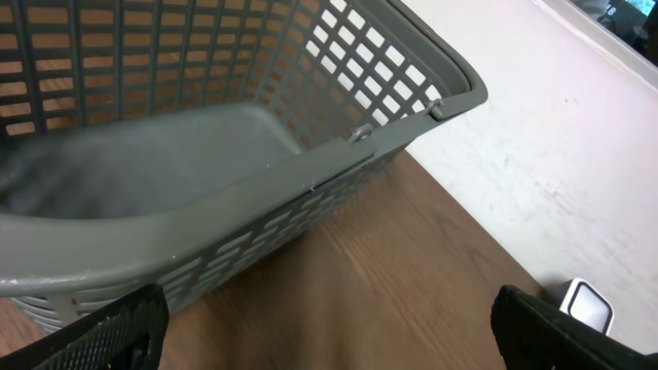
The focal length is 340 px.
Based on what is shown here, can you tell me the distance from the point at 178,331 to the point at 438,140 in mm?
592

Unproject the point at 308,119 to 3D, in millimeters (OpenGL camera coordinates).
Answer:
(-33, 97, -492)

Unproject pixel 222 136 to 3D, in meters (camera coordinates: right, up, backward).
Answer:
(-0.153, 0.069, -0.468)

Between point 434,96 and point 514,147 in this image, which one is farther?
point 514,147

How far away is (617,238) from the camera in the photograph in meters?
0.573

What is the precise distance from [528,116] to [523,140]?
44 mm

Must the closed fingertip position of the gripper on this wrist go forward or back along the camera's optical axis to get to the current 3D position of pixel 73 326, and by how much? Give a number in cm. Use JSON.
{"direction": "back", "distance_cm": 2.8}

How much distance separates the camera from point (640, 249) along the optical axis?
55.9cm

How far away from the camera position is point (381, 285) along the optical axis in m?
0.480

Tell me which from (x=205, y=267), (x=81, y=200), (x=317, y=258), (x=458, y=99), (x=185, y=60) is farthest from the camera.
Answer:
(x=317, y=258)

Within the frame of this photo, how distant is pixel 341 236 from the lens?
50.0 centimetres

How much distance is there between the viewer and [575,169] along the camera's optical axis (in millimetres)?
578

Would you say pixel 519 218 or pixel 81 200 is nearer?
pixel 81 200

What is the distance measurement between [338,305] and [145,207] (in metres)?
0.256

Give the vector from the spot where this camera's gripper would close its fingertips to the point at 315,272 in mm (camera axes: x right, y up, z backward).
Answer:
(-21, -81, -343)

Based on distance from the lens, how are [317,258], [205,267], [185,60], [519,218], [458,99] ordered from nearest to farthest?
[205,267]
[458,99]
[185,60]
[317,258]
[519,218]

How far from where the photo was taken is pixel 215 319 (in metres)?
0.347

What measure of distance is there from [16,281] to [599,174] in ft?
2.353

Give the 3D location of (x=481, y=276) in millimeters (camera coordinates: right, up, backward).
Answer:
(270, -165, -598)

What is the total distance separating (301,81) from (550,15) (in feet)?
1.385

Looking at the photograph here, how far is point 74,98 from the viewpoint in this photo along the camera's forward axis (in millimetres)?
337

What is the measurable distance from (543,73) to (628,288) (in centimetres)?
40.8

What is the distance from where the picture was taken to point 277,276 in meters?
0.410

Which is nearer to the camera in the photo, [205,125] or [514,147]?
[205,125]

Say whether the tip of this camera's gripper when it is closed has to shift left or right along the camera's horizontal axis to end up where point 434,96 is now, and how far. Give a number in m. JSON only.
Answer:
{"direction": "right", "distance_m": 0.119}

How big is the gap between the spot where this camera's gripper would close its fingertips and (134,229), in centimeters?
5.8

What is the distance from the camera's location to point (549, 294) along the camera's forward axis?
2.107ft
